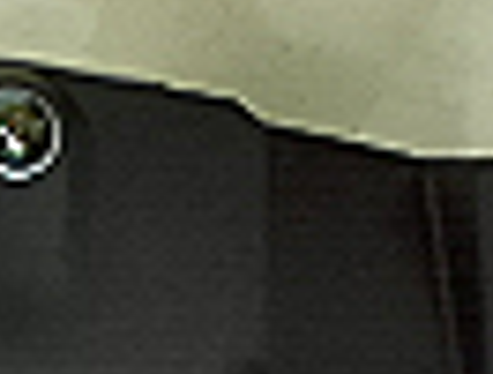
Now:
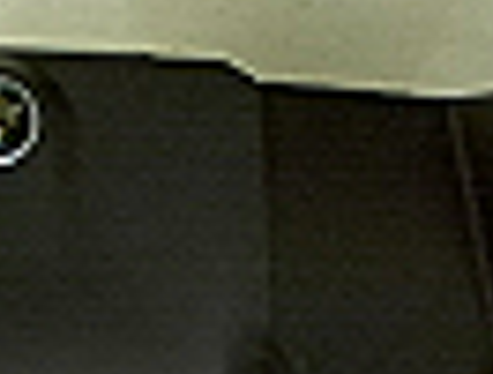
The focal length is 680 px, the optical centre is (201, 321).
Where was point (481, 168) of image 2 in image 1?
[453, 226]
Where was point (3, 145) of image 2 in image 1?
[22, 159]
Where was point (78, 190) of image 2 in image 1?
[90, 212]
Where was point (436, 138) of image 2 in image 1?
[410, 194]
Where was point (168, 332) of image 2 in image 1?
[168, 358]
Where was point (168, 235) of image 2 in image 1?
[173, 263]
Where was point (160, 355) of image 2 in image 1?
out of view
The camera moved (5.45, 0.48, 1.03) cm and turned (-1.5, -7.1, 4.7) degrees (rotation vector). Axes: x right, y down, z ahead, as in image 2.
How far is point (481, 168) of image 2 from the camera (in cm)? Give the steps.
In image 1: (453, 226)
Lens distortion: small
With the camera's turn undone = (453, 226) rotated by (1.5, 7.1, -4.7) degrees = (545, 177)
Parallax in x = 545 - 481 = 64 px
Pixels from centre = 545 - 201 = 344 px
Depth = (focal length * move right - pixels from centre * move ahead) / parallax = (680 * 5.45 - 344 * 1.03) / 64 = (3706 - 354.32) / 64 = 3351.68 / 64 = 52.4 cm
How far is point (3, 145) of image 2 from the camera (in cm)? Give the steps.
In image 1: (22, 159)
Lens distortion: small
With the camera's turn undone = (22, 159) rotated by (1.5, 7.1, -4.7) degrees = (96, 156)
Parallax in x = 96 - 3 = 93 px
Pixels from centre = 96 - 201 = -105 px
Depth = (focal length * move right - pixels from centre * move ahead) / parallax = (680 * 5.45 - (-105) * 1.03) / 93 = (3706 - (-108.15)) / 93 = 3814.15 / 93 = 41.0 cm
